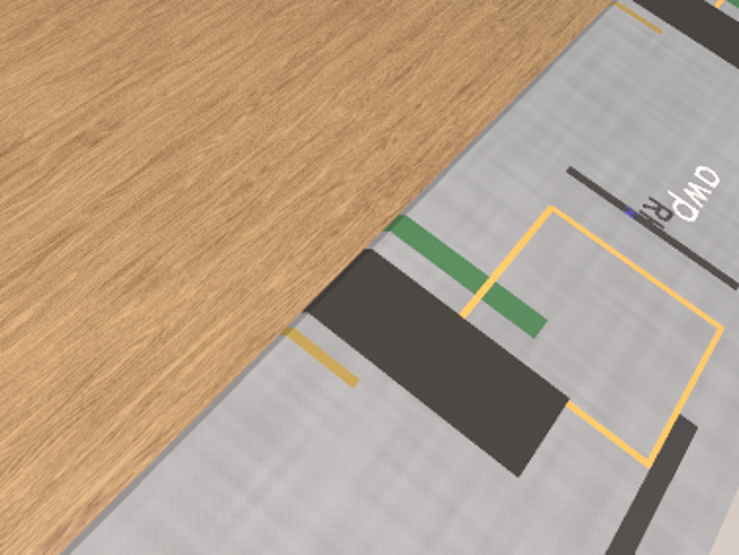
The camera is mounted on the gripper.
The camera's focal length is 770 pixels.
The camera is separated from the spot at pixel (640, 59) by 11.2 in.
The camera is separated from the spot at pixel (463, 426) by 7.2 in.
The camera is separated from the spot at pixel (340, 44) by 47.5 in.
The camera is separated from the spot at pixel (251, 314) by 35.5 in.
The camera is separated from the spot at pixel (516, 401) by 7.5 in.
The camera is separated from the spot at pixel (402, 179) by 42.7 in.
